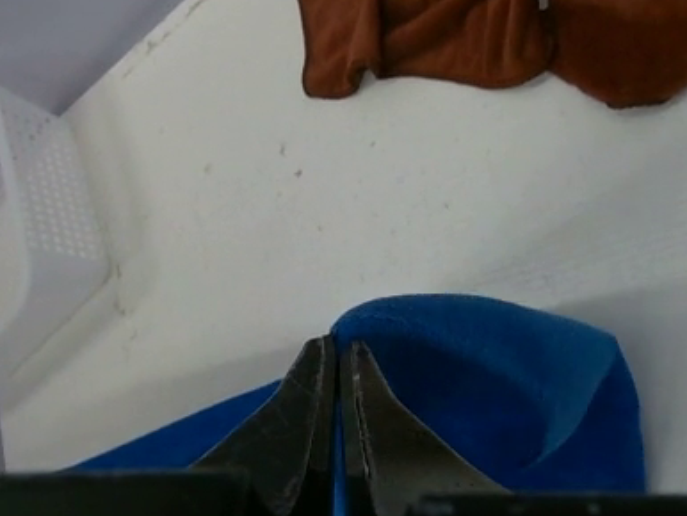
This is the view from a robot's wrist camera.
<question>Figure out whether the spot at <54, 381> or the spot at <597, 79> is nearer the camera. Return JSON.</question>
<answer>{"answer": "spot at <597, 79>"}</answer>
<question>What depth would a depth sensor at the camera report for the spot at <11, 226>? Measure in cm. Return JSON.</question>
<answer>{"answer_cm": 83}</answer>
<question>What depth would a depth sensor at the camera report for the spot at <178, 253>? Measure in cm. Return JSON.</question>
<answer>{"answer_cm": 62}</answer>
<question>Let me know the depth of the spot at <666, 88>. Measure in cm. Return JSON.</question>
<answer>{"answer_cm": 34}</answer>
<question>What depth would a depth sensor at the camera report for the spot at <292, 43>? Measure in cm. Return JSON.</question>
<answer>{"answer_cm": 53}</answer>
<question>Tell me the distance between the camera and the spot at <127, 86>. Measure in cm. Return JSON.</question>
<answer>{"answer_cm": 68}</answer>
